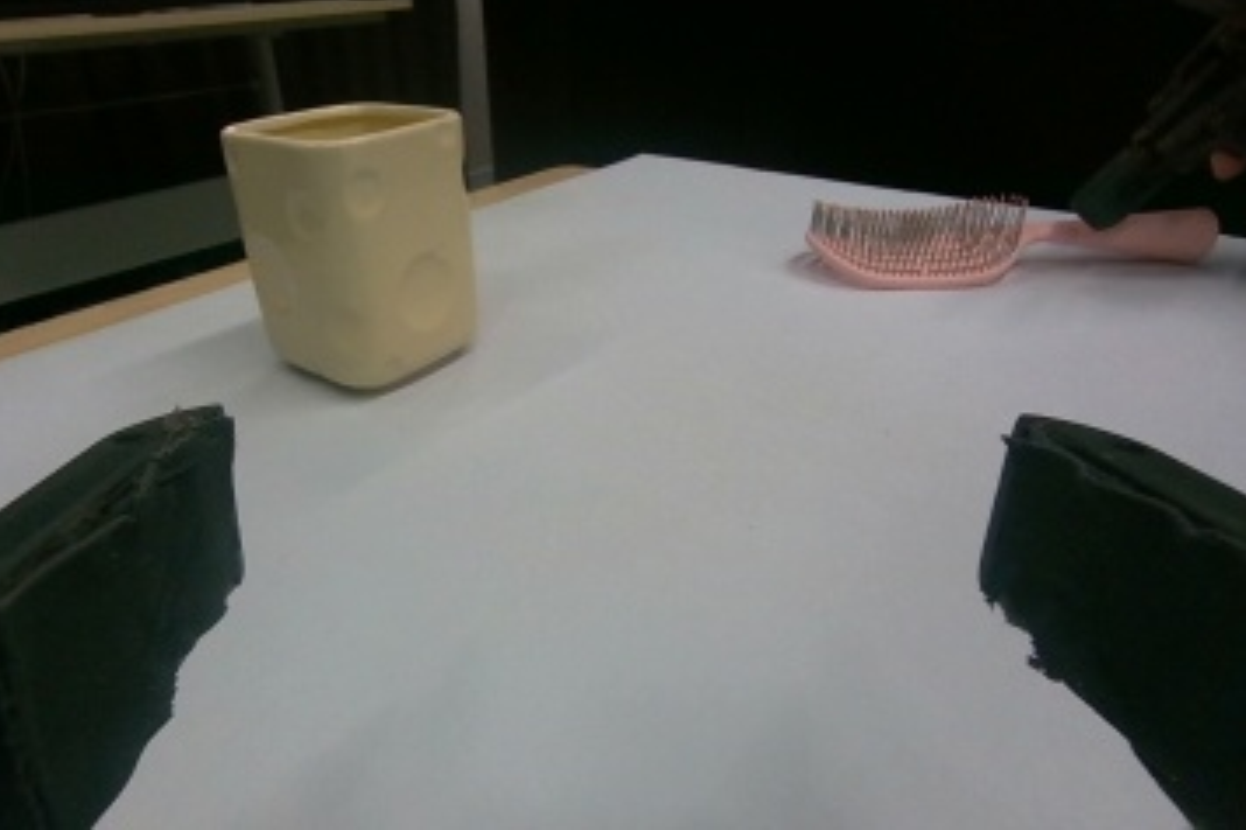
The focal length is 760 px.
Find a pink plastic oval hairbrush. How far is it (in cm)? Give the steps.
Pixel: (939, 246)
Edges: (813, 246), (1216, 237)
Size in pixels = sqrt((1216 - 813)^2 + (246 - 237)^2) = 403 px
True size: about 22.5 cm
Distance = focal length * true size / size in pixels = 760 * 22.5 / 403 = 42.4 cm
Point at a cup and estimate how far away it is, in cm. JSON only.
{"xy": [344, 173], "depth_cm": 28.6}
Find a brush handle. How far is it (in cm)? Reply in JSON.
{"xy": [1160, 236], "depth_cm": 43.1}
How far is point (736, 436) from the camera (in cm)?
30.2
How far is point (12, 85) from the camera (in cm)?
148.3
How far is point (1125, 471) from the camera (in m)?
0.071
